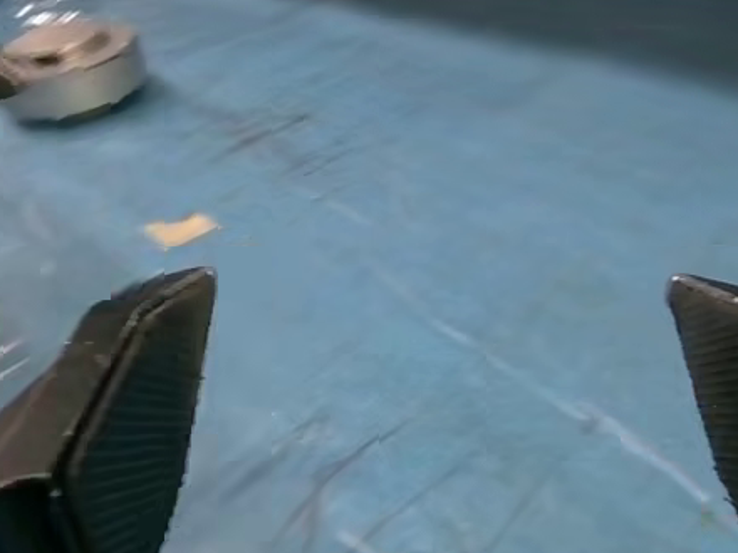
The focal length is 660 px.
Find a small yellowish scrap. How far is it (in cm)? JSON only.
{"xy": [183, 228], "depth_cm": 31.3}
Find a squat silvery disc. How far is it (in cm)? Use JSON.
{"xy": [71, 71], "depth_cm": 41.7}
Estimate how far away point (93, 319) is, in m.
0.079
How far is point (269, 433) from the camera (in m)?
0.209
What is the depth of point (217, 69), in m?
0.503
